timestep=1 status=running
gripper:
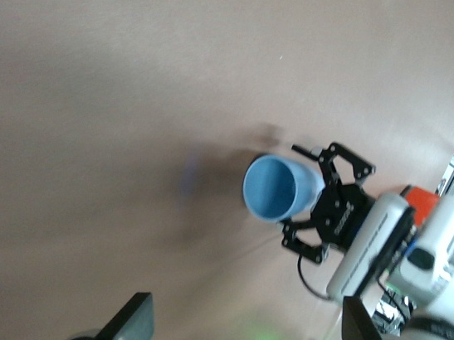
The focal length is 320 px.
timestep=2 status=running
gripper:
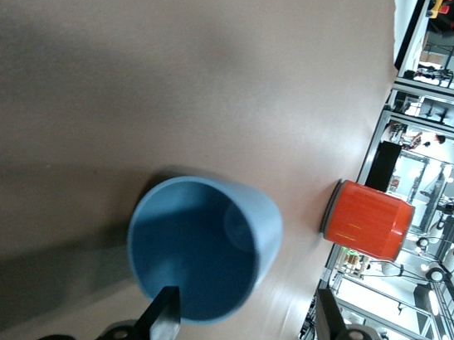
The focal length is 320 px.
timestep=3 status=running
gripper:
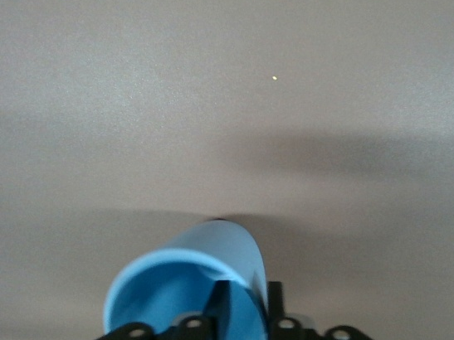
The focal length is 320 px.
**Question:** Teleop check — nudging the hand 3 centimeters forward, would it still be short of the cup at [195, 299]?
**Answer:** yes

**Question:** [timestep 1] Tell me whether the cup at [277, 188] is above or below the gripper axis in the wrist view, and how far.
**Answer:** up 4.2 centimeters

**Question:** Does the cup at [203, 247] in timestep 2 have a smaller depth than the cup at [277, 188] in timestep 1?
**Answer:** yes

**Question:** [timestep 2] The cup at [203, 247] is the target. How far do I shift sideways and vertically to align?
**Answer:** left 3.8 centimeters, then up 1.4 centimeters

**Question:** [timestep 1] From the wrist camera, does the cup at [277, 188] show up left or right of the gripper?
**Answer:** right

